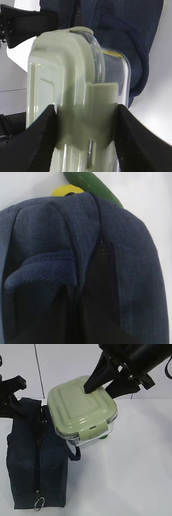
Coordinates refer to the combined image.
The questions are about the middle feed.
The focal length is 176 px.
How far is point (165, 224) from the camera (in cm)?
45.9
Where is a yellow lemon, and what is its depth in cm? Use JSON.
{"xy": [67, 190], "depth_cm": 30.4}
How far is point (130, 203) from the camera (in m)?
0.40
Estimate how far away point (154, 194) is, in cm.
43.7
